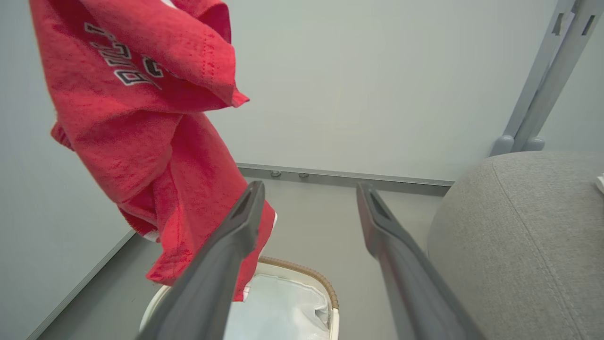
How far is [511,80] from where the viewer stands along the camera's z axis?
48.5cm

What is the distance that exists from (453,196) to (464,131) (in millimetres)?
286

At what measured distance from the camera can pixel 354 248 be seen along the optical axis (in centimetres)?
60.5

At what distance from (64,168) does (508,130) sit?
0.997 m

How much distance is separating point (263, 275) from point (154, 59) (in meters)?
0.419

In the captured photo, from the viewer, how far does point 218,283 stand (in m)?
0.064

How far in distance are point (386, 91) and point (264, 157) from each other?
43.3 centimetres

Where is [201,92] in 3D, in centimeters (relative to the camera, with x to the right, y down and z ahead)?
(-6.7, -5.2, 15.4)

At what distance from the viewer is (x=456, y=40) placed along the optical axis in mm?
470

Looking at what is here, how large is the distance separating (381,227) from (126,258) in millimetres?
804

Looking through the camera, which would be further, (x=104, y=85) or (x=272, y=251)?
(x=272, y=251)

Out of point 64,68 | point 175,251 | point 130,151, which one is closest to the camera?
point 64,68

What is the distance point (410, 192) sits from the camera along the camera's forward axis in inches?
29.26

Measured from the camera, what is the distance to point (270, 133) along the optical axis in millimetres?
723

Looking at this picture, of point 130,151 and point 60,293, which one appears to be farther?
point 60,293

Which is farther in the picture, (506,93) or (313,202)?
(313,202)

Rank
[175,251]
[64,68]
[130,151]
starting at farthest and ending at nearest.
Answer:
[175,251], [130,151], [64,68]

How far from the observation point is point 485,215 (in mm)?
293

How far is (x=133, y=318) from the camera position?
511 millimetres

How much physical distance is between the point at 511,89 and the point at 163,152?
0.673 metres

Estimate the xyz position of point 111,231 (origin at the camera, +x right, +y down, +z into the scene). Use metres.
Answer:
(-0.472, 0.152, 0.556)

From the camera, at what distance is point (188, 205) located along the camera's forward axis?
180mm

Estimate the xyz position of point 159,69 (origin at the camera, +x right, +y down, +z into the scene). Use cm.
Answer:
(-9.0, -6.3, 14.3)
